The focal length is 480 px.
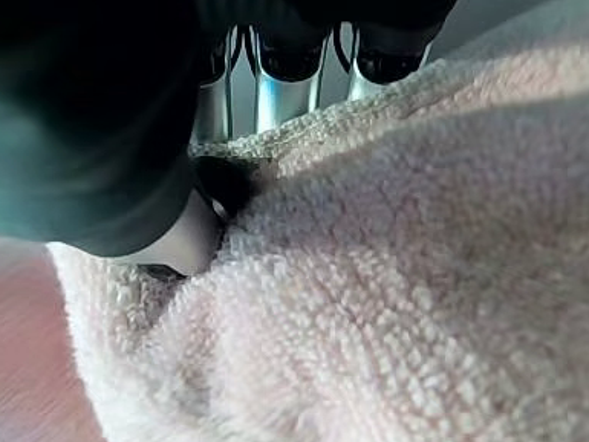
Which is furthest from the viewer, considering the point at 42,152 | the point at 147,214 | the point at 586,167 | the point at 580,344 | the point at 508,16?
the point at 508,16

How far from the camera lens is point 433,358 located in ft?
0.312

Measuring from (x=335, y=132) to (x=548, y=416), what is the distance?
68 millimetres

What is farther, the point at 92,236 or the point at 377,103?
the point at 377,103

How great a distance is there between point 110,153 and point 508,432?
3.28 inches

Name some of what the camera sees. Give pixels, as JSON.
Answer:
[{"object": "towel", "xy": [475, 335]}]

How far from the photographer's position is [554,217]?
0.117 m

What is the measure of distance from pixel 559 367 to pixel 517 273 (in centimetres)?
2.2

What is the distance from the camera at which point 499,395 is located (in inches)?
3.63

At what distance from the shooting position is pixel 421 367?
94mm

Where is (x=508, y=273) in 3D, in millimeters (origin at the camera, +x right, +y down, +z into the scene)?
(46, 12, 109)

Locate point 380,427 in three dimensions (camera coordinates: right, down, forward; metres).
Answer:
(0.017, 0.040, 0.093)

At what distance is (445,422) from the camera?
91mm

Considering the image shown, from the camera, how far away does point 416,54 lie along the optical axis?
0.106m

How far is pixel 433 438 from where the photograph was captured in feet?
0.298

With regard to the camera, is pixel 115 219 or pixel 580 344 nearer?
pixel 115 219

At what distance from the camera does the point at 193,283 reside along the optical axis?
0.287 ft

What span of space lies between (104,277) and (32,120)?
0.133ft
